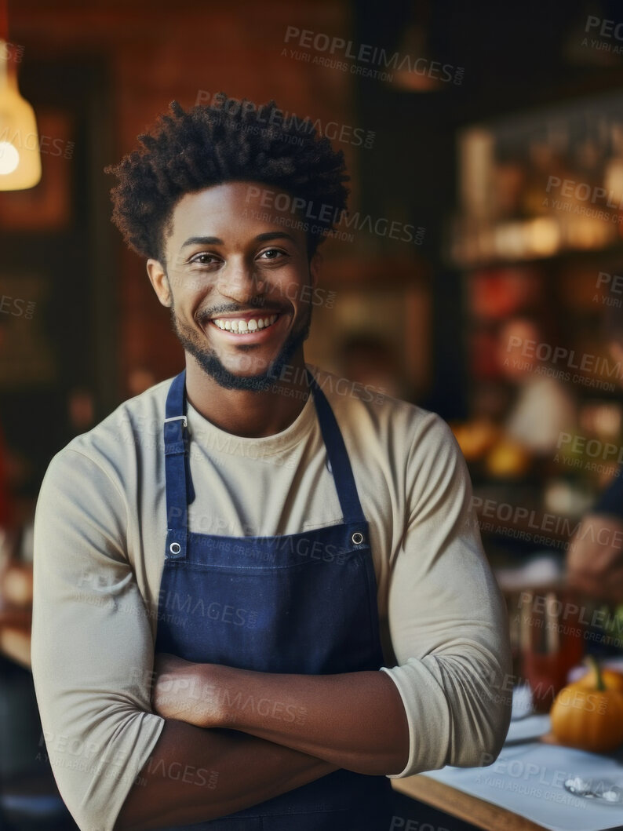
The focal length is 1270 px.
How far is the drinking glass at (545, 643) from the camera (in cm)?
262.3
